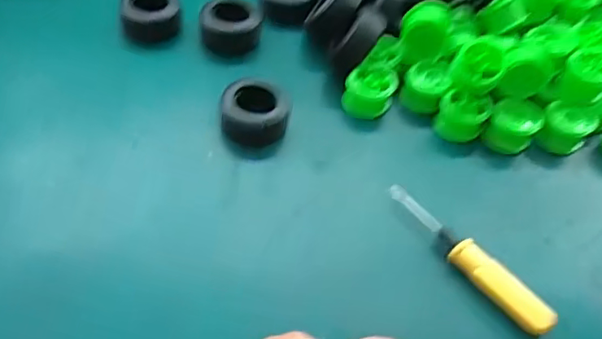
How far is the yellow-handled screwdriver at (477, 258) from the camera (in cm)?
33.9
